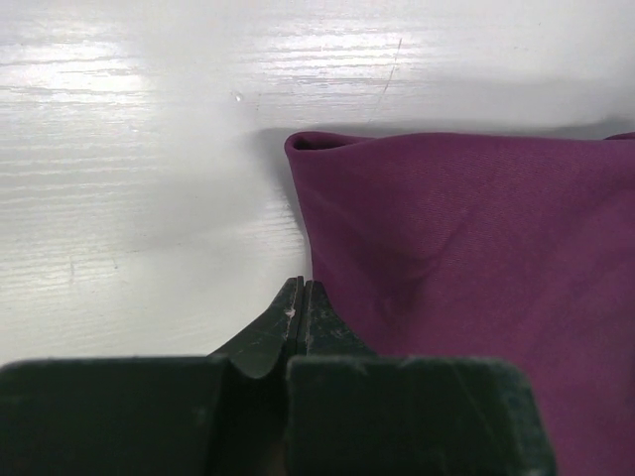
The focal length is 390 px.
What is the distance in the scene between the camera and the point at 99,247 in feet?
0.544

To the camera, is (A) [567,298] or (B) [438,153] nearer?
(B) [438,153]

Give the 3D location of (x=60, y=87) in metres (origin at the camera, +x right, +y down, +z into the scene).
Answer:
(-0.095, -0.057, 0.140)

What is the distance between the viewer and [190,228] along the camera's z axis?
0.175 metres

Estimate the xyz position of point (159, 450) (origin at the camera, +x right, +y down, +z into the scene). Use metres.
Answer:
(-0.012, 0.016, 0.029)

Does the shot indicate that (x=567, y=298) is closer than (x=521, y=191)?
No

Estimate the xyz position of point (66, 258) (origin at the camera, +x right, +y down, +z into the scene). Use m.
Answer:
(-0.108, 0.006, 0.163)

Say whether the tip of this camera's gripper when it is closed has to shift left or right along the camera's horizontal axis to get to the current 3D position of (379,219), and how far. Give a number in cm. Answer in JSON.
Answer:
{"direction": "right", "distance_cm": 2.9}

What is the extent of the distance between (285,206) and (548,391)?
189 millimetres

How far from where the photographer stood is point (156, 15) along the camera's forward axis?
141 millimetres

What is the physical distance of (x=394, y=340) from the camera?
191 millimetres

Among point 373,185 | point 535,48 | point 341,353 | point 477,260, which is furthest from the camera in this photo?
point 535,48

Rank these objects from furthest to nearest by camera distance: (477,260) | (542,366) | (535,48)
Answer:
(542,366) > (535,48) > (477,260)

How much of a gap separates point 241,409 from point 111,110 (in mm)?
142

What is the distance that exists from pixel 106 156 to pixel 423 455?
0.536ft

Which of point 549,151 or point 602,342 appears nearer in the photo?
point 549,151

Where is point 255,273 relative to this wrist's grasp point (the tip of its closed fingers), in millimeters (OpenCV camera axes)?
(-26, -1, 44)

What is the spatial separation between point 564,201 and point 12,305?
24.9 cm

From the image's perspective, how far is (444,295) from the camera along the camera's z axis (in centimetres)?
17.5

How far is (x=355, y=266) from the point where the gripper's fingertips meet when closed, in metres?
0.039

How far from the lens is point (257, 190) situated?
0.178 m

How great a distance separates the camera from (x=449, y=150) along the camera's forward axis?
154mm

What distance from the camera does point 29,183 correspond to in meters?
0.149

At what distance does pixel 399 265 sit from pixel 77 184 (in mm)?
135

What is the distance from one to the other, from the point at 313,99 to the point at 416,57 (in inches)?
2.08

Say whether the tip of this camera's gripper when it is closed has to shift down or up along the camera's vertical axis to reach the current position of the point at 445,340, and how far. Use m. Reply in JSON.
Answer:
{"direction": "down", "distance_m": 0.031}

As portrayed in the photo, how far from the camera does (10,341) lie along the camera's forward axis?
0.554ft
